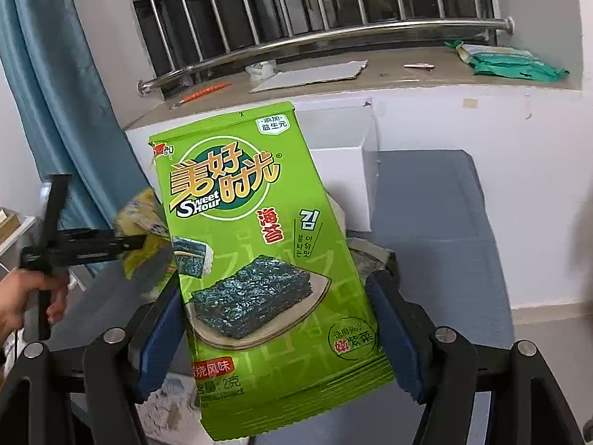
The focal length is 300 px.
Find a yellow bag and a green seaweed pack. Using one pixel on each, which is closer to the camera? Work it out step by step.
Yellow bag: pixel (142, 227), depth ≈ 37.0 cm
Green seaweed pack: pixel (254, 251), depth ≈ 11.1 cm
Compare the depths: 11.1 < 37.0
Closer: green seaweed pack
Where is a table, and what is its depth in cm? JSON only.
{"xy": [430, 231], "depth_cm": 33.9}
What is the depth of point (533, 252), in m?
0.56
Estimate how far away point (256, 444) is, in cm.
18.2
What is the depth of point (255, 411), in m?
0.08
